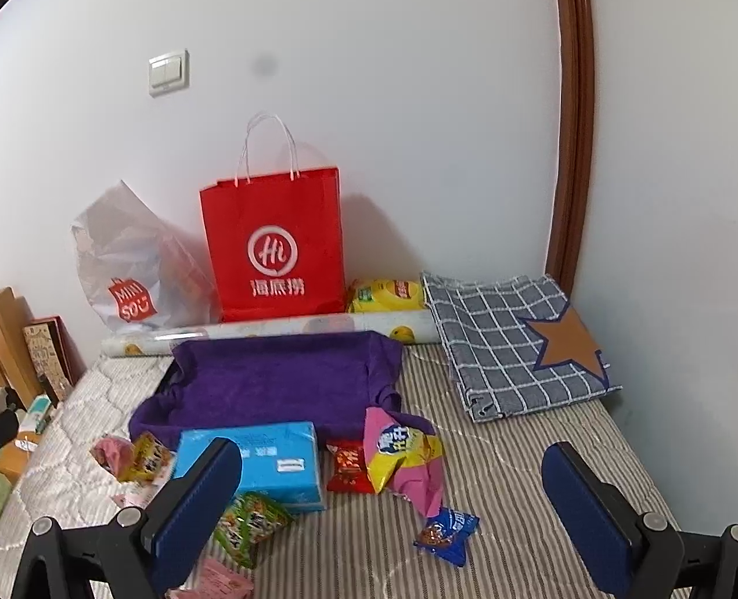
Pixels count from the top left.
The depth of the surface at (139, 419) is 0.382 metres.
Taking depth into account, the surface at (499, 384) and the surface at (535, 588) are 0.277 metres apart.
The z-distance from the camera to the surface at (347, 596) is 0.232 metres.
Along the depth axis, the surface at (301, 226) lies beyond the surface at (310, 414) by 0.108 metres.
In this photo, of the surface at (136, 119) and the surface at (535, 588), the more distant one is the surface at (136, 119).
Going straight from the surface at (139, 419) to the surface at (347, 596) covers 0.338 metres.
